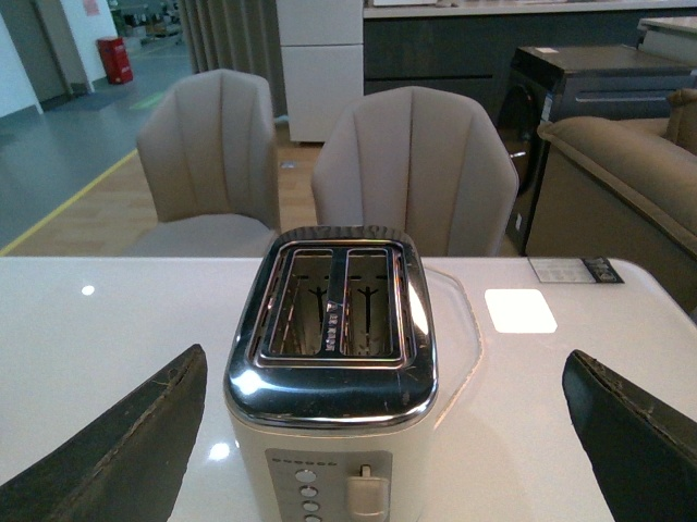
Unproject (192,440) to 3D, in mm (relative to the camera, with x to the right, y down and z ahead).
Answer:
(-33, 37, 92)

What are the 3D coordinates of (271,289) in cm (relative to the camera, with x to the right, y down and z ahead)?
(-6.7, 2.1, 38.0)

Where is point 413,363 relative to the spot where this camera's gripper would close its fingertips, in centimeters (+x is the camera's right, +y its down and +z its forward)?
(3.7, 4.5, 19.7)

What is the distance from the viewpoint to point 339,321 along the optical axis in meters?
0.340

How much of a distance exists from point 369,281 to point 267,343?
6.08 inches

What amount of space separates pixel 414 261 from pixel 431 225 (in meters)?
0.798

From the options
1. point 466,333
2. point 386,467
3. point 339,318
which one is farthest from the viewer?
point 466,333

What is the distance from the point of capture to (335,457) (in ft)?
0.918

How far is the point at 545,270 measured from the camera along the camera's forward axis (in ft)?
2.371

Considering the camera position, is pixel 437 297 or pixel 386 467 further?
pixel 437 297

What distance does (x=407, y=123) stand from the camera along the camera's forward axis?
1.105 m

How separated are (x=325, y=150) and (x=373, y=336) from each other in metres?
0.743

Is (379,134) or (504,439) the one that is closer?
(504,439)

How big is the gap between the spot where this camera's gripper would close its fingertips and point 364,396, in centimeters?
18.5

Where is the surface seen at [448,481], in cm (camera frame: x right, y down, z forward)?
(10.0, 21.7, 43.4)

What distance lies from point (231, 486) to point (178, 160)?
4.045ft

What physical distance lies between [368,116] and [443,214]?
322 millimetres

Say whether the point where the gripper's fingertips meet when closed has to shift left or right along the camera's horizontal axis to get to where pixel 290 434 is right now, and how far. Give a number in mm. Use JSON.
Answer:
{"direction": "left", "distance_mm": 44}

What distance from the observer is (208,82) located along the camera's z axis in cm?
137.8

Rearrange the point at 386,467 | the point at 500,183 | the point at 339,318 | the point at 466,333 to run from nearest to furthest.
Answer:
1. the point at 386,467
2. the point at 339,318
3. the point at 466,333
4. the point at 500,183

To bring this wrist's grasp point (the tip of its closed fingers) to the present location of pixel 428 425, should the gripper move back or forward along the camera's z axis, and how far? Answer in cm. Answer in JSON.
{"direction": "forward", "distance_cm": 18.5}

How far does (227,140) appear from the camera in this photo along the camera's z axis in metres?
1.402

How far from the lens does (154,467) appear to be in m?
0.078

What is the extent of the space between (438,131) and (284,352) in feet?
2.968

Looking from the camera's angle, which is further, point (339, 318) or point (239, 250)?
point (239, 250)

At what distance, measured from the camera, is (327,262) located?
0.422m

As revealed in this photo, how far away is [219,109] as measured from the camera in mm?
1375
